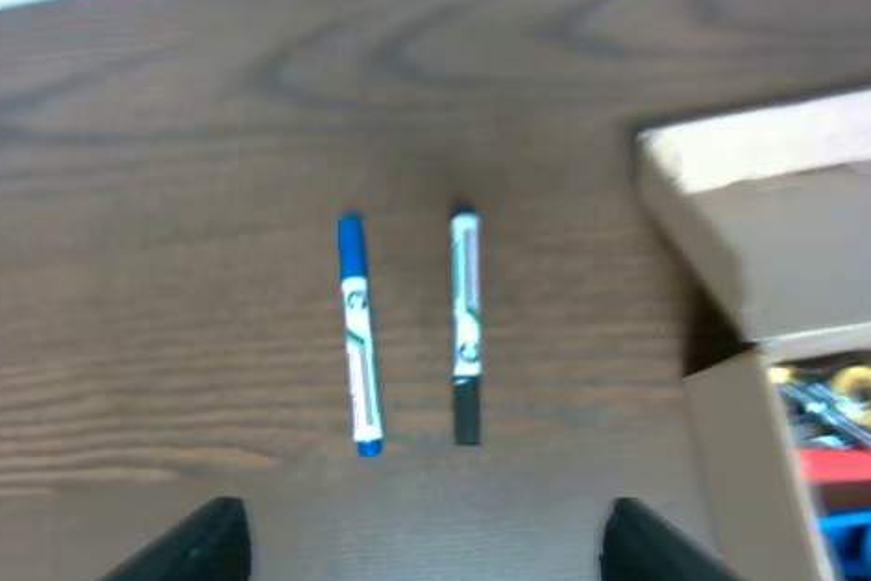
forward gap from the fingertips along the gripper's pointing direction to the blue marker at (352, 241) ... 10.7 inches.
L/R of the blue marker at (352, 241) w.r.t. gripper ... Left.
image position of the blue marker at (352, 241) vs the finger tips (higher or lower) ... Higher.
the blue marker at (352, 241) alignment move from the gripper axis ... Left 1.6 inches, then down 1.8 inches.
